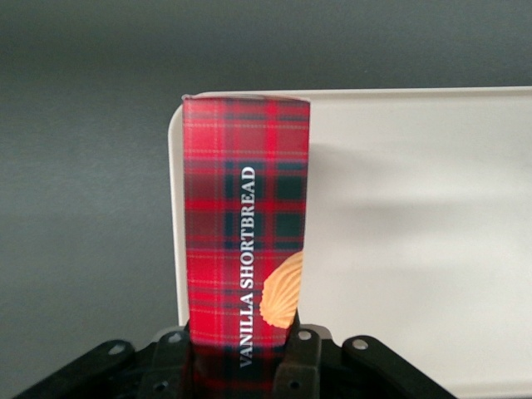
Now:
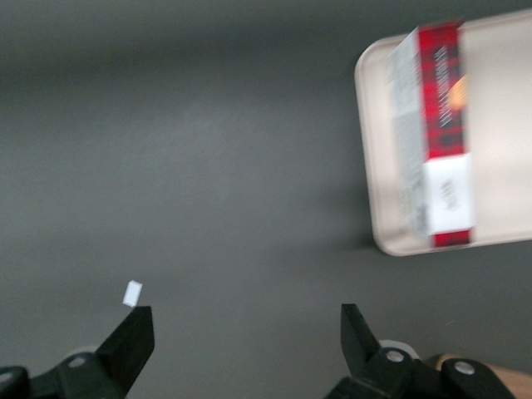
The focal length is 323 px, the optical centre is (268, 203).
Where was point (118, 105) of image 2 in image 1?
out of view
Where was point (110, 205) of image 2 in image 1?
out of view
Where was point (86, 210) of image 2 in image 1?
out of view
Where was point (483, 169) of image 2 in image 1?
[352, 291]
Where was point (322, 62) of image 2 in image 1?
[130, 107]
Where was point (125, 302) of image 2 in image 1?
out of view
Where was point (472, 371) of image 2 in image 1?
on the gripper
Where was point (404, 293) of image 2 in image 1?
out of view
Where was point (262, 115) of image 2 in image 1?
[29, 173]
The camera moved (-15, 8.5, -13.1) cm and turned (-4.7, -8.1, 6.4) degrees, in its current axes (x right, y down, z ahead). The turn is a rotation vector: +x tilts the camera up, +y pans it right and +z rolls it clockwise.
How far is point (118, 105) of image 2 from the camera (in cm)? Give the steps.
Match in image 1: out of view, so can't triangulate
Estimated depth ≈ 42.7 cm
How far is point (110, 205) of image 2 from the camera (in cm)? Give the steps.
Match in image 1: out of view, so can't triangulate
Estimated depth ≈ 45.2 cm
